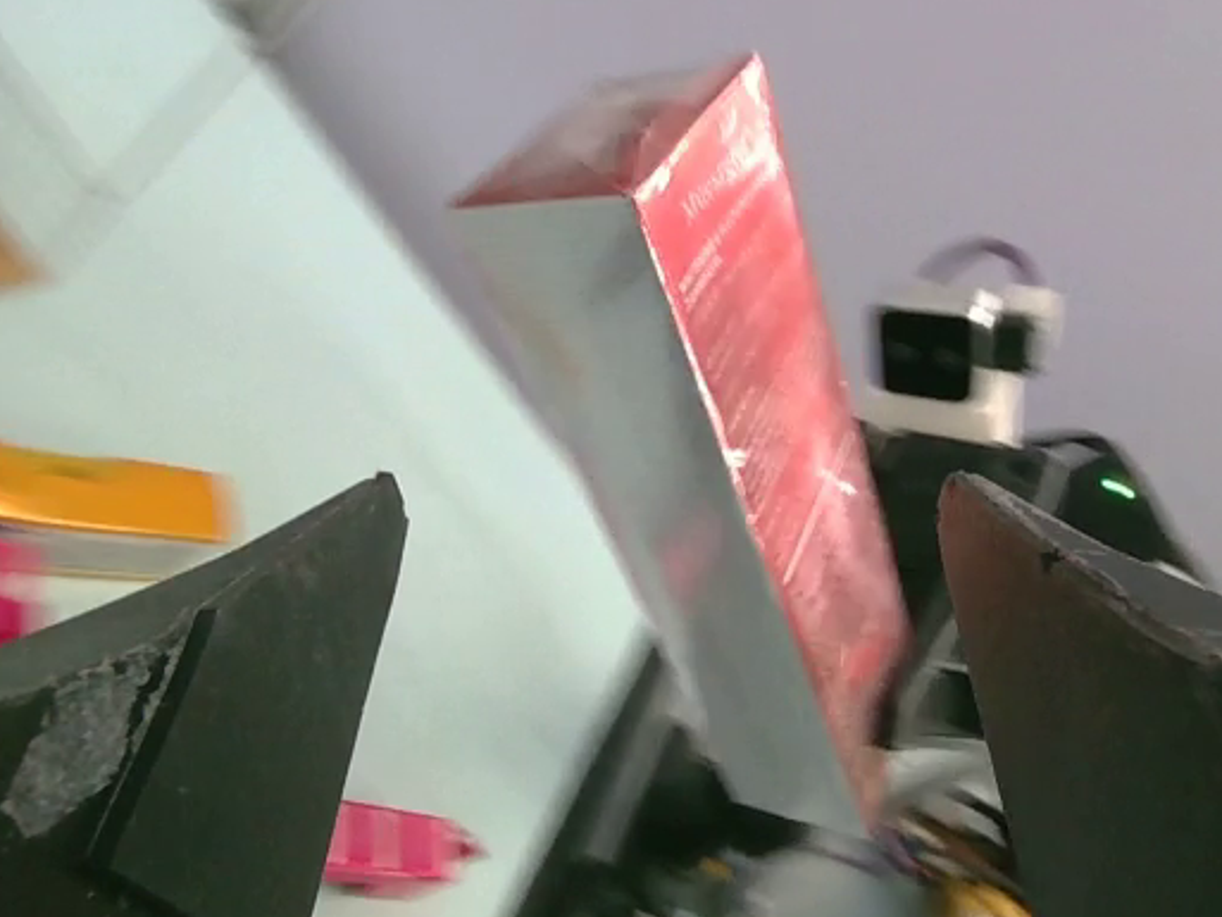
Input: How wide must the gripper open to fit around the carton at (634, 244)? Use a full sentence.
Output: The real-world width of the carton at (634, 244) is close to 2.5 inches.
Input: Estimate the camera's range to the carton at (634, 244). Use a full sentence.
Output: The z-distance from the camera to the carton at (634, 244) is 6.1 inches.
